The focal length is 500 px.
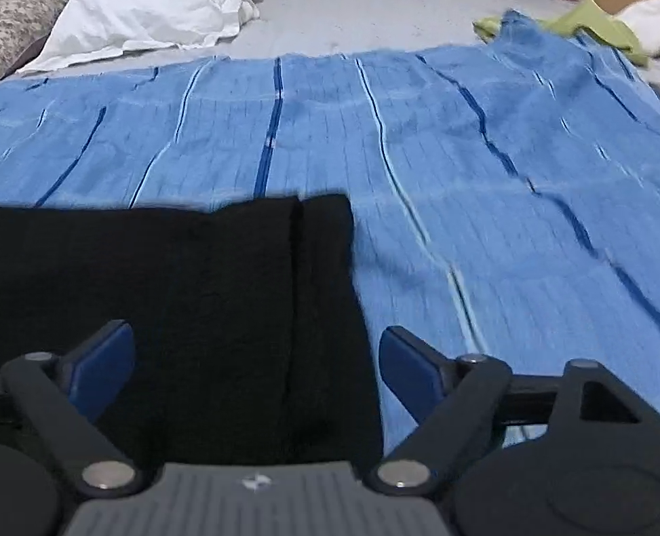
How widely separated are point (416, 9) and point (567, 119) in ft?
2.677

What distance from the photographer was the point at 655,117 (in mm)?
456

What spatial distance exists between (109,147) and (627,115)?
21.36 inches

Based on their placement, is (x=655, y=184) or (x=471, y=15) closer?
(x=655, y=184)

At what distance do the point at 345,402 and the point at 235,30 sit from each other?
37.98 inches

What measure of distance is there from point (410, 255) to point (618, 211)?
165 millimetres

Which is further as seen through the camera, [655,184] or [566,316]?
[655,184]

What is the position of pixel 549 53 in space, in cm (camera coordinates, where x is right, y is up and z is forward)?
(28.3, 25.6, 55.7)

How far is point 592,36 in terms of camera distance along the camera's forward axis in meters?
0.636

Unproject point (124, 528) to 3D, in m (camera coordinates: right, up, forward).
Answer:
(-0.021, -0.030, 0.048)

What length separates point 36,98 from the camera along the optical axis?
2.038 feet

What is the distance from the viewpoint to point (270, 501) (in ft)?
0.183

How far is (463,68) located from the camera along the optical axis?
586 mm

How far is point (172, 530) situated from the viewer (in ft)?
0.161

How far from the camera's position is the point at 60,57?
883mm

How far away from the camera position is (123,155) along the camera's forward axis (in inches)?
17.37

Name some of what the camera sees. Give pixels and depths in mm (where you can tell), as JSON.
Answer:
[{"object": "pants", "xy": [129, 277]}, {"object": "blanket", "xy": [536, 182], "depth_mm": 371}]

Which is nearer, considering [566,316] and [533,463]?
[533,463]
